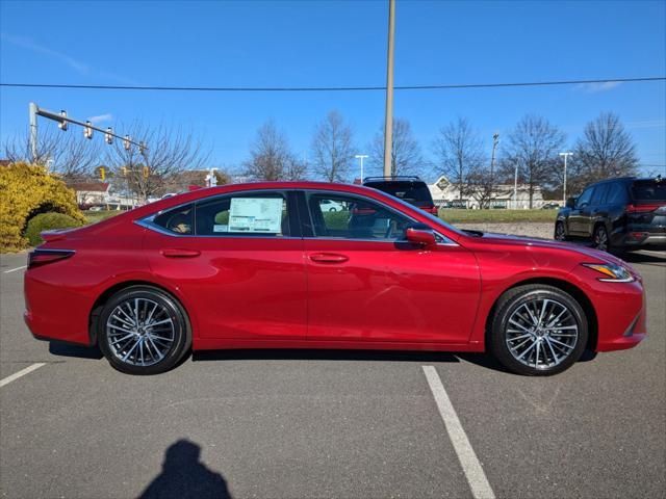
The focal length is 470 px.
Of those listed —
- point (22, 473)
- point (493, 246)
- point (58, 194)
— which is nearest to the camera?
point (22, 473)

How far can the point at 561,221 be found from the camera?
13.8 meters

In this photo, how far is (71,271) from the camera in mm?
3893

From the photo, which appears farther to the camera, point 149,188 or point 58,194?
point 149,188

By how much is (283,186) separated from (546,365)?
2.64 meters

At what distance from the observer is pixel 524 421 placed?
3.18 meters

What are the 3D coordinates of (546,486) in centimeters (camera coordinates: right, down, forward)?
(112, 124, 249)

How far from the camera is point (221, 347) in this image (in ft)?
13.0

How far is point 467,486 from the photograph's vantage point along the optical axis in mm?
2500

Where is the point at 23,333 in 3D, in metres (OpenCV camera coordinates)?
(-3.52, 0.95, 5.40)

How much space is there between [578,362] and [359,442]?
2463mm

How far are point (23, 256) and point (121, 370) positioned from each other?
11.2m

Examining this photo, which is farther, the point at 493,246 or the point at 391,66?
the point at 391,66

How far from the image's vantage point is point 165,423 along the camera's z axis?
126 inches

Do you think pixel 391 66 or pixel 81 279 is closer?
pixel 81 279

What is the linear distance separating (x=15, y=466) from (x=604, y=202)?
11.7 m

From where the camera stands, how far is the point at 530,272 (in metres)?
3.74

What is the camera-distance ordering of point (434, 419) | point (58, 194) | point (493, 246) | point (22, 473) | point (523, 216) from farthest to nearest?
point (523, 216)
point (58, 194)
point (493, 246)
point (434, 419)
point (22, 473)

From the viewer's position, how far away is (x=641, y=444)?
2883 mm

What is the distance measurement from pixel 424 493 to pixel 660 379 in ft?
8.66

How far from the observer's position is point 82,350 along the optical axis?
472 cm

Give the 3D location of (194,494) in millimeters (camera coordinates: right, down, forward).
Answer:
(-720, 1271, 2459)

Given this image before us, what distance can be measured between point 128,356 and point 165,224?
3.75ft
